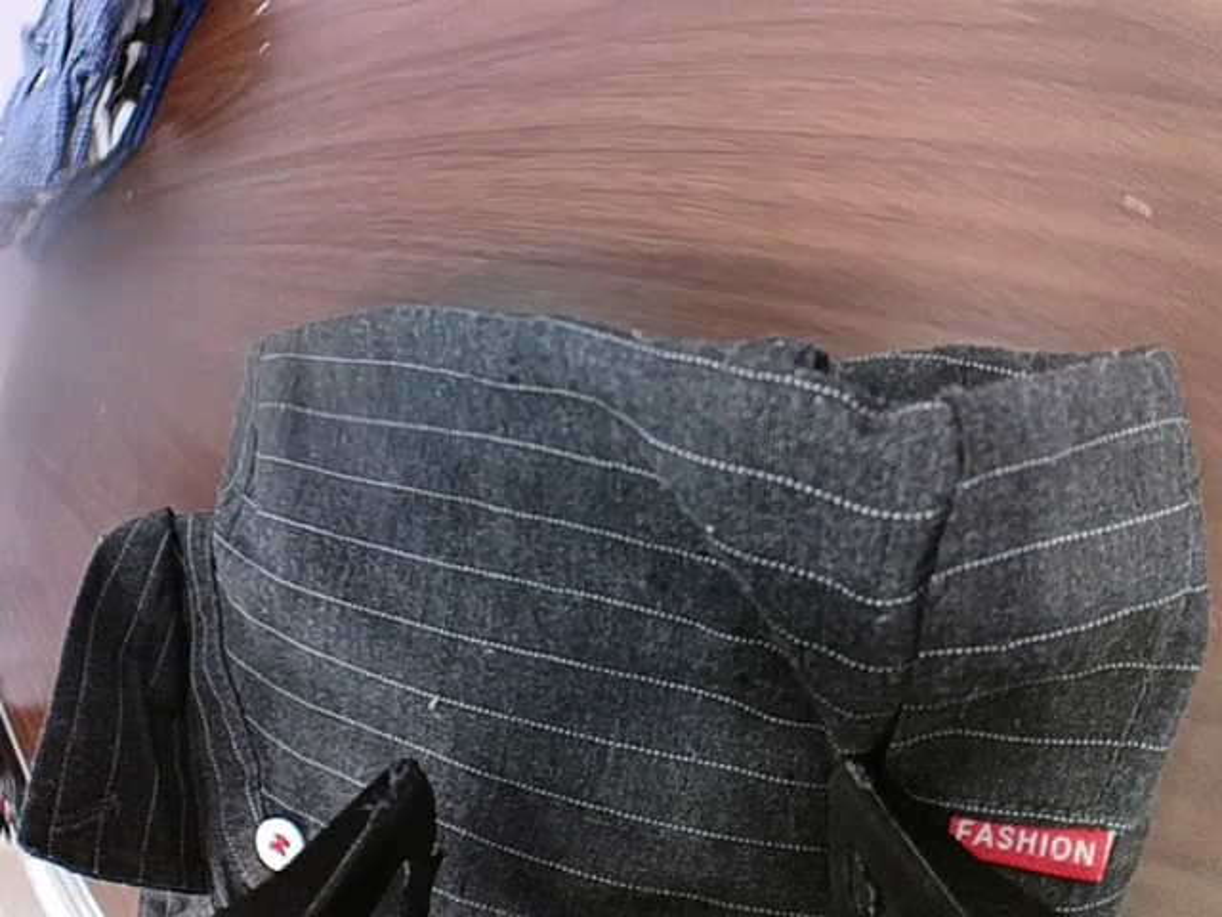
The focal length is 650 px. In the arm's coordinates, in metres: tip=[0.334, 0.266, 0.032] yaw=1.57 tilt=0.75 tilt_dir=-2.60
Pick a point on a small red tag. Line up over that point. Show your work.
Small red tag: pixel (1075, 854)
Spot straight below the gripper: (660, 782)
Gap right in the picture ~ 0.070 m
Gap up in the picture ~ -0.011 m
Picture right, in the arm's axes = (cos(yaw), sin(yaw)) = (cos(1.57), sin(1.57)) = (0.001, 1.000)
Picture up, in the arm's axes = (-sin(yaw), cos(yaw)) = (-1.000, 0.001)
Move = gap right * picture right + gap up * picture up = 0.070 * (0.001, 1.000) + (-0.011) * (-1.000, 0.001) = (0.011, 0.070) m
New position = tip + move = (0.334, 0.266) + (0.011, 0.070) = (0.345, 0.336) m
Distance to move = sqrt(0.011**2 + 0.070**2) = 0.071 m
Lined up to begin with (within 0.02 m)? 0.071 >= 0.02, so no
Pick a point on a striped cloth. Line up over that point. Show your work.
Striped cloth: pixel (617, 577)
Spot straight below the gripper: (660, 782)
Gap right in the picture ~ -0.006 m
Gap up in the picture ~ 0.037 m
Picture right, in the arm's axes = (cos(yaw), sin(yaw)) = (cos(1.57), sin(1.57)) = (0.001, 1.000)
Picture up, in the arm's axes = (-sin(yaw), cos(yaw)) = (-1.000, 0.001)
Move = gap right * picture right + gap up * picture up = -0.006 * (0.001, 1.000) + 0.037 * (-1.000, 0.001) = (-0.037, -0.006) m
New position = tip + move = (0.334, 0.266) + (-0.037, -0.006) = (0.297, 0.260) m
Distance to move = sqrt((-0.037)**2 + (-0.006)**2) = 0.037 m
Lined up to begin with (within 0.02 m)? 0.037 >= 0.02, so no
